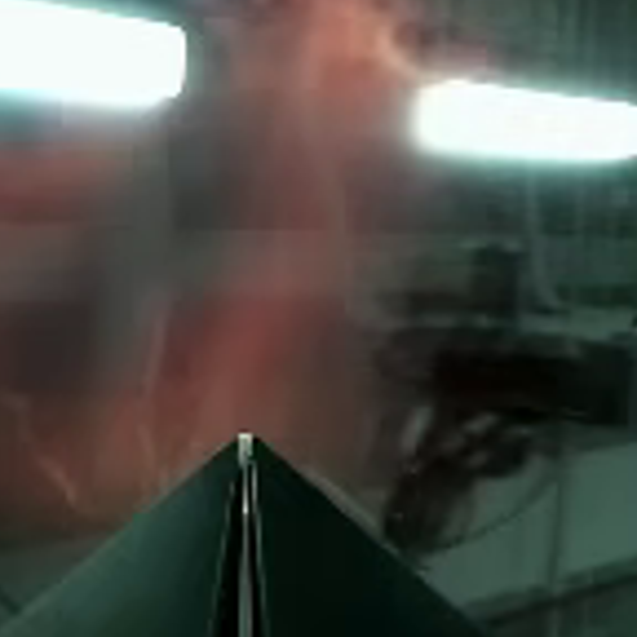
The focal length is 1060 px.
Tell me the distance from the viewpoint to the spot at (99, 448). It's about 14.3 inches away.
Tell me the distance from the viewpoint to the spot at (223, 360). It's about 15.5 inches away.
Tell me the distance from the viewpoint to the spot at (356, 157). It's about 16.7 inches away.
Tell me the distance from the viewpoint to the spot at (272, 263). It's about 15.9 inches away.
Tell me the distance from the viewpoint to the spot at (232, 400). It's about 15.7 inches away.
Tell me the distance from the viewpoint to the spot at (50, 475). It's about 13.9 inches away.
